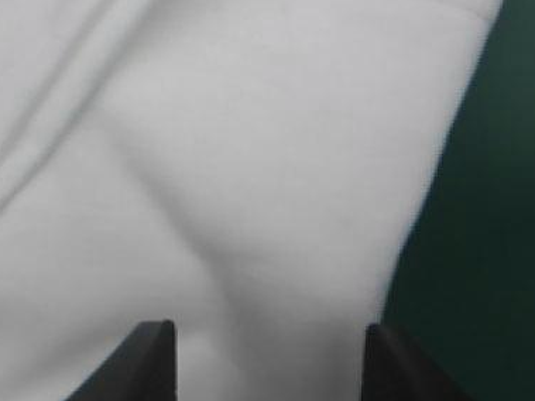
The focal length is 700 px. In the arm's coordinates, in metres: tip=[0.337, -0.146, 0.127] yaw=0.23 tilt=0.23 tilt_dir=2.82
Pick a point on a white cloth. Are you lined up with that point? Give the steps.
White cloth: pixel (164, 139)
Going straight down, the gripper lands at: (302, 285)
Offset right in the picture ~ -0.036 m
Offset up in the picture ~ 0.032 m
Picture right, in the arm's axes = (cos(yaw), sin(yaw)) = (cos(0.23), sin(0.23)) = (0.974, 0.228)
Picture up, in the arm's axes = (-sin(yaw), cos(yaw)) = (-0.228, 0.974)
Move = offset right * picture right + offset up * picture up = -0.036 * (0.974, 0.228) + 0.032 * (-0.228, 0.974) = (-0.042, 0.023) m
Goal = tip + move = (0.337, -0.146) + (-0.042, 0.023) = (0.295, -0.123) m
Length of the move = sqrt((-0.042)**2 + 0.023**2) = 0.048 m
Lined up (within 0.02 m)? 0.048 >= 0.02, so no
